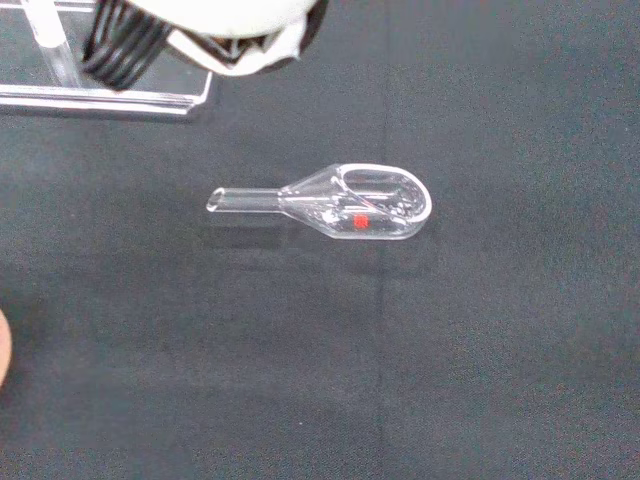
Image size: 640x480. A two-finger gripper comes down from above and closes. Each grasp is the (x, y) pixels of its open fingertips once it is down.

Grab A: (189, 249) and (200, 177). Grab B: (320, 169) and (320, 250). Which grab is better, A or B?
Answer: B

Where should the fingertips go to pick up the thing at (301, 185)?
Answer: [[318, 257], [339, 156]]

